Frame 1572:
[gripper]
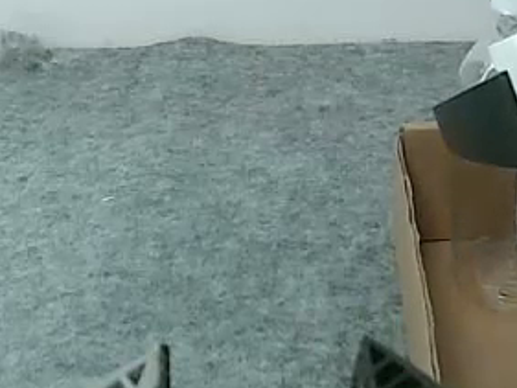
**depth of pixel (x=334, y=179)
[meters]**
0.424

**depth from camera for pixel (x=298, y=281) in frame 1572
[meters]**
0.355

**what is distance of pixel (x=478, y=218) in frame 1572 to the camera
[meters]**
0.319

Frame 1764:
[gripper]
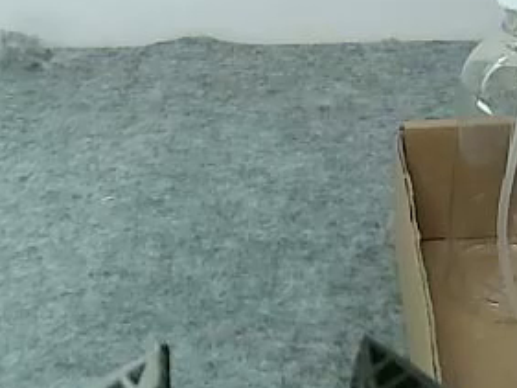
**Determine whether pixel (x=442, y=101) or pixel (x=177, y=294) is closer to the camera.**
pixel (x=177, y=294)

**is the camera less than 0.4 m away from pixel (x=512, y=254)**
yes

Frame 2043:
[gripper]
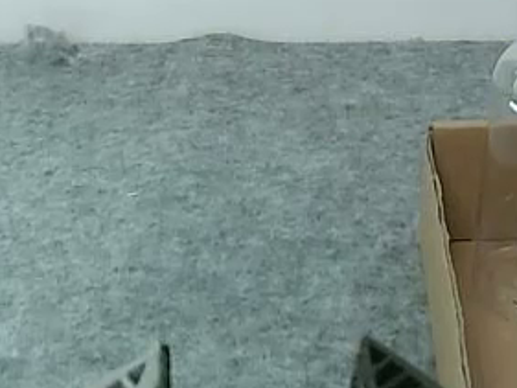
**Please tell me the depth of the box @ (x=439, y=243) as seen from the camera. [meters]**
0.294

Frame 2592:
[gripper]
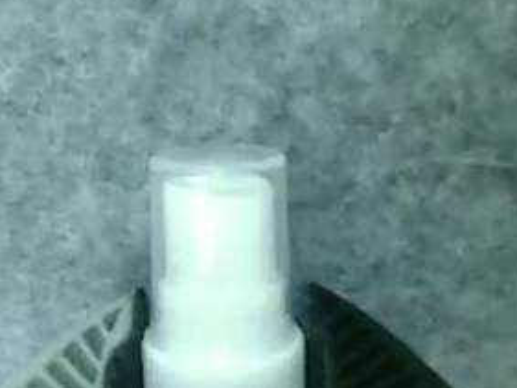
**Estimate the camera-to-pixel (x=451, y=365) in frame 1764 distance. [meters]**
0.310

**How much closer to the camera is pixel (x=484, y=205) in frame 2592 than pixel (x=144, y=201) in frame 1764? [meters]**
0.304

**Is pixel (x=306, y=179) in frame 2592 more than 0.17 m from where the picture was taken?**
no

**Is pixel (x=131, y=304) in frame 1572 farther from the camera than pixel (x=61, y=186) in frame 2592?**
yes

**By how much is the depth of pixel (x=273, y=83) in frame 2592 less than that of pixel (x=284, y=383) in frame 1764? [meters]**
0.194

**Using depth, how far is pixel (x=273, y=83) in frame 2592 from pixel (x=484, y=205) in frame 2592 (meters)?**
0.034

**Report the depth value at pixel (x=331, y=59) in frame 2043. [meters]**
0.543

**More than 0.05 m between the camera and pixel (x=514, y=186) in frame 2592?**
yes

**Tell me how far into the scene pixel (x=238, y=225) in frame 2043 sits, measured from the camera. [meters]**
0.394

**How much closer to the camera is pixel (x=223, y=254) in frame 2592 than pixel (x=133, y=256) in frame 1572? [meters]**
0.275

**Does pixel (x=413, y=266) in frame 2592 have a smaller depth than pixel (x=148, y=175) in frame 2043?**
yes

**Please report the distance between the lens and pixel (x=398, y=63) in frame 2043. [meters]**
0.530

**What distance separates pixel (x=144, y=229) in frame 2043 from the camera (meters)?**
0.398

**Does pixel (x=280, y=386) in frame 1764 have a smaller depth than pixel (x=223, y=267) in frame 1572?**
yes

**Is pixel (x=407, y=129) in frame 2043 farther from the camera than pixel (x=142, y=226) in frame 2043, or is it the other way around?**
pixel (x=407, y=129) in frame 2043

